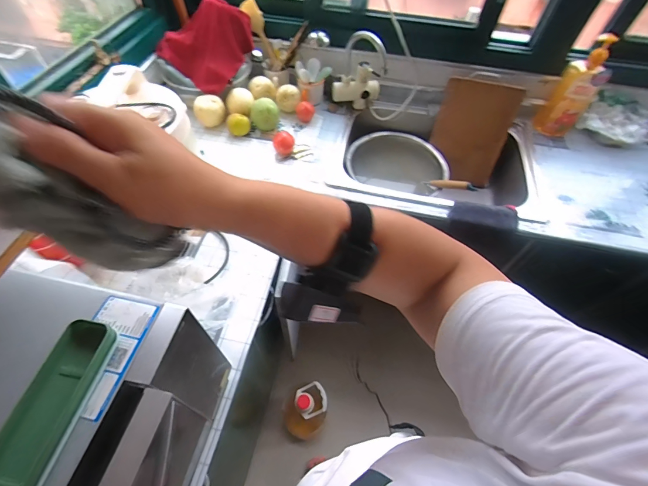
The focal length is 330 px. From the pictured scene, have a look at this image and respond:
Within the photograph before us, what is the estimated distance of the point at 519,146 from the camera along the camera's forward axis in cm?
104.4

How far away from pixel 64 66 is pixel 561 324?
1.112m

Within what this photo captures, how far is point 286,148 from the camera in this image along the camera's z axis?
37.60 inches

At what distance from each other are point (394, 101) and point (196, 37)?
2.206 feet

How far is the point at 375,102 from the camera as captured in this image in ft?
3.698

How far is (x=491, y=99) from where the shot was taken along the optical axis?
106.0cm

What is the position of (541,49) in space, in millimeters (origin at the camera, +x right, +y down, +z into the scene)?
(652, -580, 976)

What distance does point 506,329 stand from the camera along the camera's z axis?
0.221 metres

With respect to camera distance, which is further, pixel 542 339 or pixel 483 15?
pixel 483 15

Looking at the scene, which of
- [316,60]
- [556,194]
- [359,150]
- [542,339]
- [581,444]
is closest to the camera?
[581,444]

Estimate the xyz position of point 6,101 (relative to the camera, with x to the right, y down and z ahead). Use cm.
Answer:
(-16.2, -7.2, 16.6)

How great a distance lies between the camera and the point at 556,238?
84.8cm

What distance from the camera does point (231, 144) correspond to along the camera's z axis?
99.4cm

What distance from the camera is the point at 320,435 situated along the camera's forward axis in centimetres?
121.2

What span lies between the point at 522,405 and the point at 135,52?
1233 mm

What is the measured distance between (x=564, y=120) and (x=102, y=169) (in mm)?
1285

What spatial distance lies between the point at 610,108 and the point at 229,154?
116.7 centimetres

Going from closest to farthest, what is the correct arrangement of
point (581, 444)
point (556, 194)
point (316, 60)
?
point (581, 444) < point (556, 194) < point (316, 60)

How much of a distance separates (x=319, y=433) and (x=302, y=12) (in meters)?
1.472

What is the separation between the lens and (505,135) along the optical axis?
3.563 feet

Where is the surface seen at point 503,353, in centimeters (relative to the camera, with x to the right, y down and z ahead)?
(11.9, 7.3, 21.5)

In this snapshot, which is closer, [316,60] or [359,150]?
[316,60]
